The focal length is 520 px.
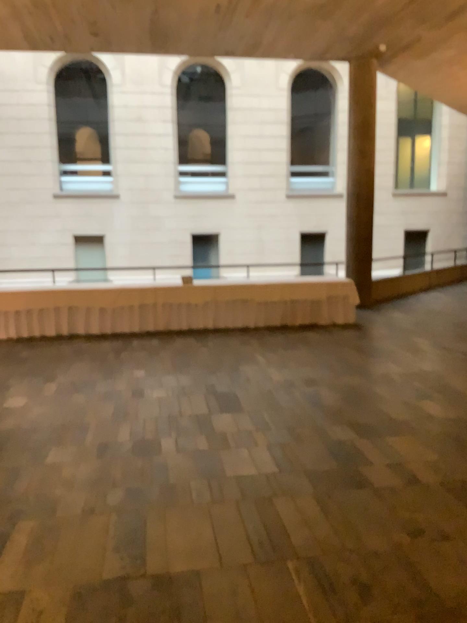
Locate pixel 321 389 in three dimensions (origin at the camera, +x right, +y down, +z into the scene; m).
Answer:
(0.84, 0.81, 4.99)

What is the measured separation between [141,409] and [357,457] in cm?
199

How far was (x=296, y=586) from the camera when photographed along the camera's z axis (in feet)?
7.61

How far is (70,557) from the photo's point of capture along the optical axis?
2.55 meters

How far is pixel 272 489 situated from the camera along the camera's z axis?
10.3ft

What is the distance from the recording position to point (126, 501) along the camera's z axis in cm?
305

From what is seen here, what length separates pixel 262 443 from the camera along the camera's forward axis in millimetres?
3844

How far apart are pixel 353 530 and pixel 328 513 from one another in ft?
0.62

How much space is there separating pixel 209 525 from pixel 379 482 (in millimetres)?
1109

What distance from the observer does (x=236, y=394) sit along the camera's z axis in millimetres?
4973

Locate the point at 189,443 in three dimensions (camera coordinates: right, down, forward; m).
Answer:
(-0.32, 1.02, 3.88)

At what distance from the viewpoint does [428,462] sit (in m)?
3.44

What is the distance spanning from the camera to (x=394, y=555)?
2510mm

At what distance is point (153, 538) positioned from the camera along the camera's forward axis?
2.69 meters

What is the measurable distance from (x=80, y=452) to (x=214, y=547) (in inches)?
59.9

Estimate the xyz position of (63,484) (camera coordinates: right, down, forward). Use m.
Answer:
(-1.06, 1.12, 3.27)
